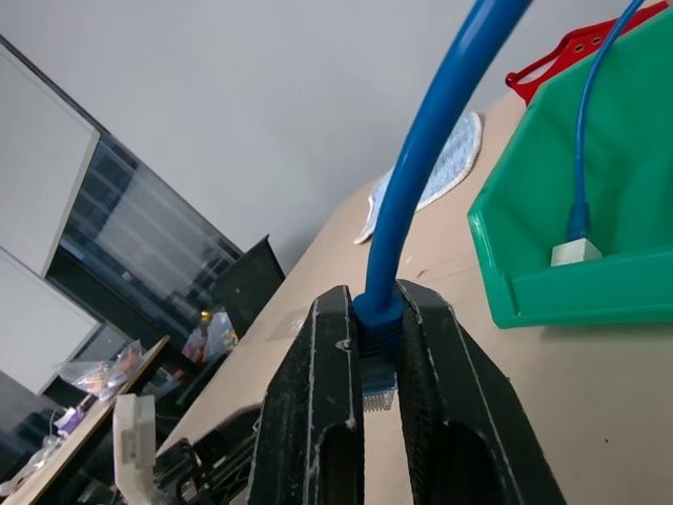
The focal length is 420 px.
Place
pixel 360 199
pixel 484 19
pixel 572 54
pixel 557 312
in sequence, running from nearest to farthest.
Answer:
pixel 484 19, pixel 557 312, pixel 572 54, pixel 360 199

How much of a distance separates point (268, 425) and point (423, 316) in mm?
34

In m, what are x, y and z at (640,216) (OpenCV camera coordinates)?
(0.171, -0.020, 0.226)

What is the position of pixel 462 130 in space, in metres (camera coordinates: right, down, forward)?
(0.175, -0.161, 0.550)

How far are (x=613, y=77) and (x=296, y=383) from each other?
29.2 cm

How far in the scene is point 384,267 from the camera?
7.5cm

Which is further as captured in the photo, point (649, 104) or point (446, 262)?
point (446, 262)

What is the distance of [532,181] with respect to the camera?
0.235 metres

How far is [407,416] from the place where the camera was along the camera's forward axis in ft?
0.238

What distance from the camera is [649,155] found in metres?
0.246

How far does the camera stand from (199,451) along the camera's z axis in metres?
0.290

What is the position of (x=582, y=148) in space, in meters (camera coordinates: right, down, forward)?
(0.148, -0.061, 0.243)

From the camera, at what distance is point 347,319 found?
7.8cm

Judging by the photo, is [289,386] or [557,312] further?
[557,312]

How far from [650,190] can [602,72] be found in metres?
0.082

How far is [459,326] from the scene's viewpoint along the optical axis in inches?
2.91

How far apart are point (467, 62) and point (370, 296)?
43 millimetres

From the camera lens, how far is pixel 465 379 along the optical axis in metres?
0.063

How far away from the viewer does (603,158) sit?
25.0 centimetres

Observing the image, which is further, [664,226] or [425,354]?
[664,226]

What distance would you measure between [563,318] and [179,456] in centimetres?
25.0

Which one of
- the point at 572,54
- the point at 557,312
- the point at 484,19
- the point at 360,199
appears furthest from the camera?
the point at 360,199

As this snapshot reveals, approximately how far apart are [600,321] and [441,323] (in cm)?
13.8
